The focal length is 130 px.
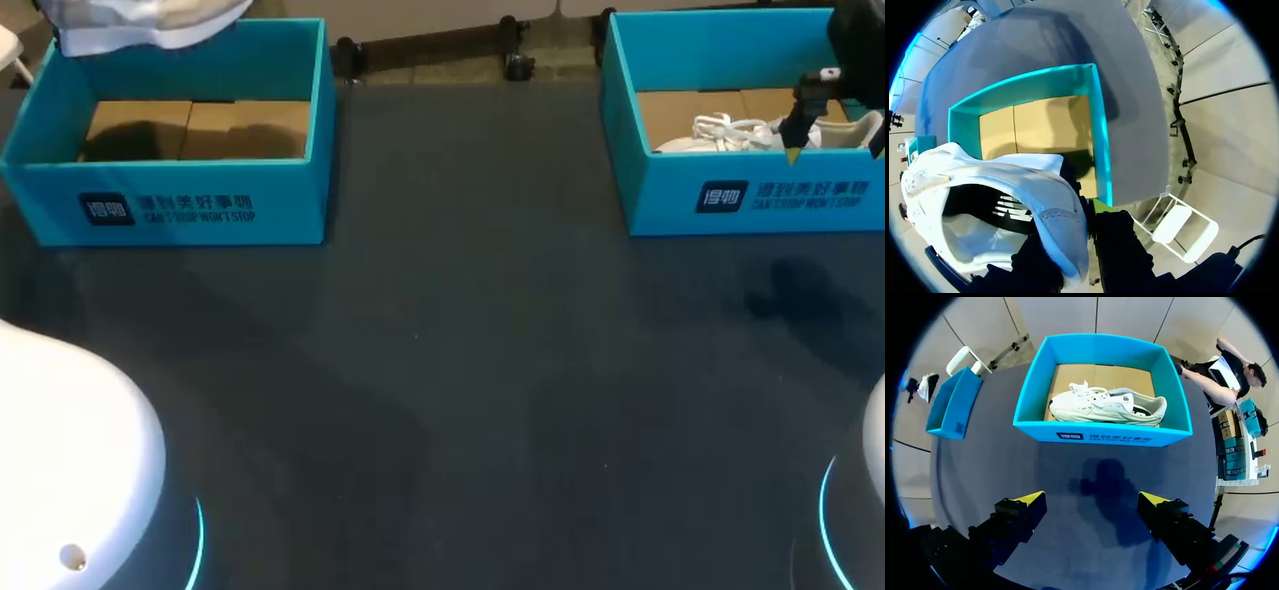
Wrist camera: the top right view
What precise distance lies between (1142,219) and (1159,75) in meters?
1.618

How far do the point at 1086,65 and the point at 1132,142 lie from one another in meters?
0.237

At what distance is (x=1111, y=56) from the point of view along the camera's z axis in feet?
1.036

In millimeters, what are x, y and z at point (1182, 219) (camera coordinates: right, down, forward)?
(915, 648, 784)

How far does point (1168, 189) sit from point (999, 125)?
584mm

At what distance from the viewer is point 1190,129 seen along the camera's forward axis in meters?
0.962

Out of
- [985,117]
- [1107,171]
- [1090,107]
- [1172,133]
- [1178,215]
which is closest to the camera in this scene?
[1107,171]

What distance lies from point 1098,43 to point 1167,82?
4.146 feet

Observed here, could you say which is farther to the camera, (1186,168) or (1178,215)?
(1186,168)

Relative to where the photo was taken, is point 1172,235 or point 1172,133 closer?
point 1172,235

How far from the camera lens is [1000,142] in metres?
0.326

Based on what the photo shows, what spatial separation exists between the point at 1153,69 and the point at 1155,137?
0.232 meters

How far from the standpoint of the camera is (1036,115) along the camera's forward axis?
0.324 m

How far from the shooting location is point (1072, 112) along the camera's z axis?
32.6 centimetres

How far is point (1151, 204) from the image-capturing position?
1.188 metres

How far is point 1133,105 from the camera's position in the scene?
33.0 cm

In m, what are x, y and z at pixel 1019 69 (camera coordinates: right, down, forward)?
(-0.201, -0.250, 0.313)

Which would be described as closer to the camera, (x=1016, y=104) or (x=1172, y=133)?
(x=1016, y=104)

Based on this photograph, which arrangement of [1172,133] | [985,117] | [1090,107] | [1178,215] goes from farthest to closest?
[1172,133]
[1178,215]
[985,117]
[1090,107]

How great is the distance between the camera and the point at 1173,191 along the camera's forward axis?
1191 mm

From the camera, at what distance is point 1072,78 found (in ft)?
0.738

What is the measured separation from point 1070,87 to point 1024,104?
0.145 m

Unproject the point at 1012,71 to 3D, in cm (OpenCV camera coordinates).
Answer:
(-22.6, -24.9, 31.3)
